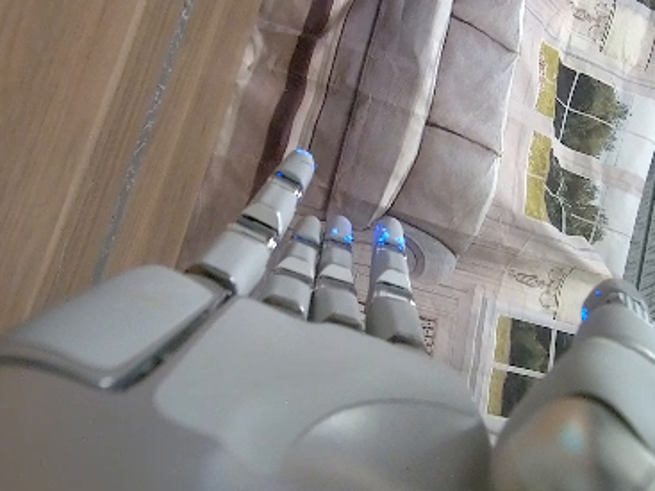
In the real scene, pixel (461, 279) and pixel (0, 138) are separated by 64.3cm, point to point.
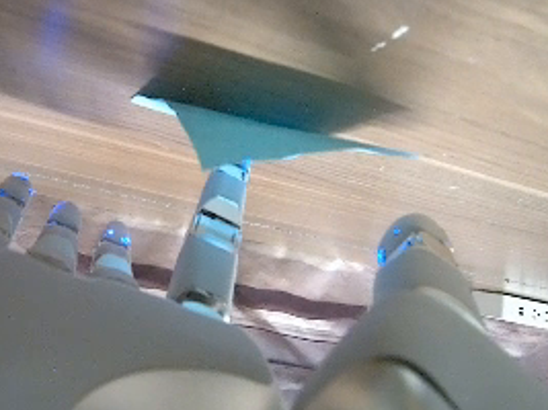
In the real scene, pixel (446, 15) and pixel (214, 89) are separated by 7.4cm, point to point.
